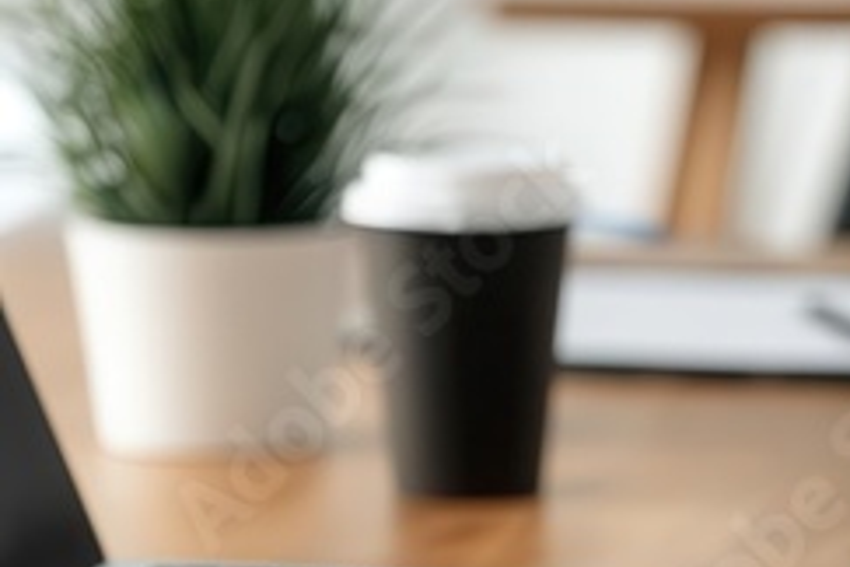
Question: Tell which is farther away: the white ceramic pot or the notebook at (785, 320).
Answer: The notebook.

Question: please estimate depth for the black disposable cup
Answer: 1.77 m.

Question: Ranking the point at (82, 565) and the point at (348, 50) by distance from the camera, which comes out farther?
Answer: The point at (348, 50).

